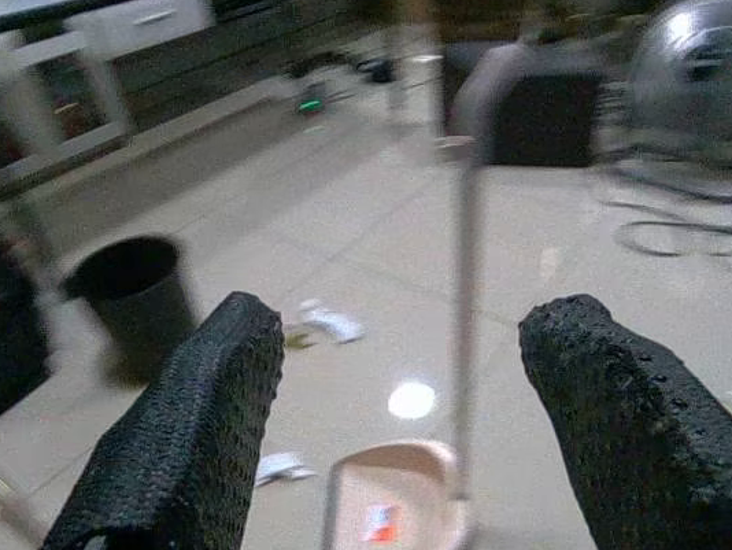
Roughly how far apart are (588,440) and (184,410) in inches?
2.19

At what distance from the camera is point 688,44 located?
1.437 m

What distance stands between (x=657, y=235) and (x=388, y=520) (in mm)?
985

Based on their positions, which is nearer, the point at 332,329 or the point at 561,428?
the point at 561,428

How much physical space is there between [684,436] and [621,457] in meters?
0.010

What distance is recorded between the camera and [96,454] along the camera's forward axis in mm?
64

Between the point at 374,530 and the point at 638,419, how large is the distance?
0.861 metres

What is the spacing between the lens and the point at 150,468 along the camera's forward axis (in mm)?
61

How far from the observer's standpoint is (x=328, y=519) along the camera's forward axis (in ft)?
2.849

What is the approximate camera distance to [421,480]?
88.7 cm

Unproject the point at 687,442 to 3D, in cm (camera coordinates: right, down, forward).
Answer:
(3.6, 1.9, 6.3)

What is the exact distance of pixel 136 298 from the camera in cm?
100.7

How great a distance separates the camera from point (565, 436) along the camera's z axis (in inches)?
3.52

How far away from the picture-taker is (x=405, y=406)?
103.2 cm

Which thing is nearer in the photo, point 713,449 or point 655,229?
point 713,449

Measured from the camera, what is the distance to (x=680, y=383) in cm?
7.1

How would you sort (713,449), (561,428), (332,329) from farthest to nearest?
1. (332,329)
2. (561,428)
3. (713,449)

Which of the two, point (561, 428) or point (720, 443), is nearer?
point (720, 443)

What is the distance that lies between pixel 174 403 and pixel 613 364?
0.058 meters

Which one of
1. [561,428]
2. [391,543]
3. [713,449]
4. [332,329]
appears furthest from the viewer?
[332,329]

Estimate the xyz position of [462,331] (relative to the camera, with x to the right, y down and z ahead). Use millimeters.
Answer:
(107, 63, 615)

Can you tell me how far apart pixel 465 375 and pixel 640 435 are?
59.3cm

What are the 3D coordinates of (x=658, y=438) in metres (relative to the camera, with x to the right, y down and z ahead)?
(0.035, 0.019, 0.065)
